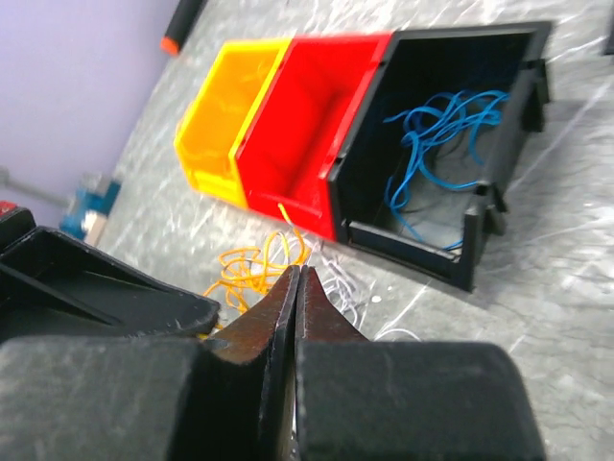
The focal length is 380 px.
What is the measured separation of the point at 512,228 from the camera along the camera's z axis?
0.28 meters

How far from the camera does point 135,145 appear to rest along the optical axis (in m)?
0.68

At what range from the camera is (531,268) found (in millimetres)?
268

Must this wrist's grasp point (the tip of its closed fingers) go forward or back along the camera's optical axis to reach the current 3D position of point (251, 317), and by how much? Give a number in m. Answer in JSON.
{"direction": "back", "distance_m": 0.056}

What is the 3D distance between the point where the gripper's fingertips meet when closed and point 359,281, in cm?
19.9

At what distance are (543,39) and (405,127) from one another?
11.6 centimetres

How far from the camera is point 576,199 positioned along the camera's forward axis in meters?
0.27

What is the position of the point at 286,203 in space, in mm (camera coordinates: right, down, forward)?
(-27, -24, 357)

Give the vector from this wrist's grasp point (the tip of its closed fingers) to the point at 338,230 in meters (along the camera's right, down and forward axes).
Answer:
(0.026, -0.017, 0.172)

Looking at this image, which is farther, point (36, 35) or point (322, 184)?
point (36, 35)

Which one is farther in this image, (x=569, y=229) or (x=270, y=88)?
(x=270, y=88)

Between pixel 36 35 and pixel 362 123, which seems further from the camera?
pixel 36 35

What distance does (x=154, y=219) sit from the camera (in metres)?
0.56

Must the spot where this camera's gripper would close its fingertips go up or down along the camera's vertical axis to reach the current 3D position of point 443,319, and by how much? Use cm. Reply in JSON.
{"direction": "down", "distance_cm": 5.1}

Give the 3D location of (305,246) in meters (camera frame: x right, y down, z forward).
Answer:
(-0.009, 0.018, 0.388)

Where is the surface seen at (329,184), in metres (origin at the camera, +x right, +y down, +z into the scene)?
(0.012, -0.035, 0.299)

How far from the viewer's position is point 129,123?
0.73m

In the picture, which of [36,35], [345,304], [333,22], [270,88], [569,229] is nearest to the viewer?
[569,229]

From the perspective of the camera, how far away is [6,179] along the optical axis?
0.56 metres

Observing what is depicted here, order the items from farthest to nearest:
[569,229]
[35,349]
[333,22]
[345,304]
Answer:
[333,22], [345,304], [569,229], [35,349]

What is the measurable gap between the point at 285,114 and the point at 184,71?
0.38 metres

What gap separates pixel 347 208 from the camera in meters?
0.31

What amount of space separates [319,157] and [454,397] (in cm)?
39.7

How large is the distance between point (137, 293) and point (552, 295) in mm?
258

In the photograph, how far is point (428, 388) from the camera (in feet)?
0.10

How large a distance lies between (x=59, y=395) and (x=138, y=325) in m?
0.12

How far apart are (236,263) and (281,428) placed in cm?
37.5
